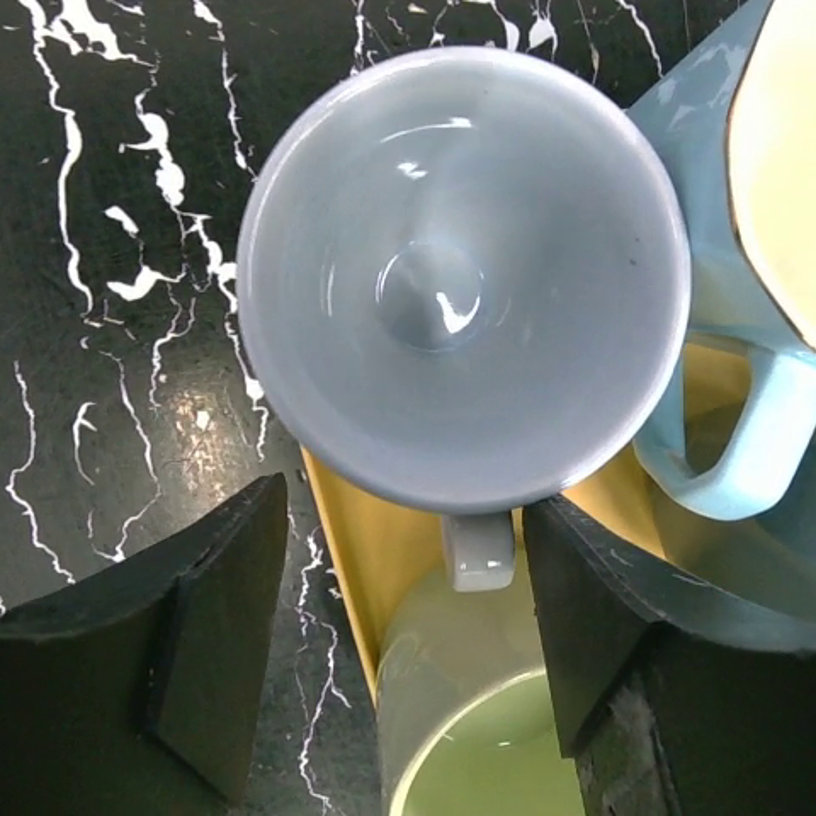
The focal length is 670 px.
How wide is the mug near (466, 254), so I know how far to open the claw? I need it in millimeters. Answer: Close to 85 millimeters.
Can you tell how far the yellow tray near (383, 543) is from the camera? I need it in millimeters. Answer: Its depth is about 226 millimeters.
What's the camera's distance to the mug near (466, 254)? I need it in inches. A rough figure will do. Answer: The camera is 6 inches from the mug near (466, 254).
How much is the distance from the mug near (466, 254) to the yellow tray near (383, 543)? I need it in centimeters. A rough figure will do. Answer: About 11 centimeters, straight-line.
